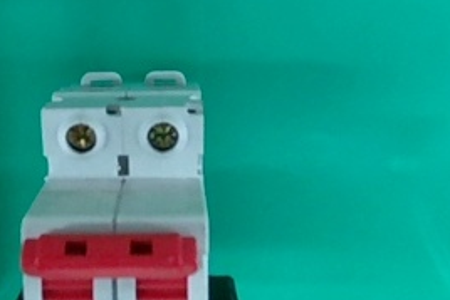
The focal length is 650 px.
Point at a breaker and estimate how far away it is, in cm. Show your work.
Location: (116, 223)
Edge pixels: (22, 247), (207, 247)
Size in the image = 207 - 22 = 185 px
True size ≈ 3.6 cm
Distance from the camera = focal length × true size / size in the image = 650 × 3.6 / 185 = 12.6 cm
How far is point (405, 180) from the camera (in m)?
0.209
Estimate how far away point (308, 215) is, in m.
0.215
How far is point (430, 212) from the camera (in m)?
0.212
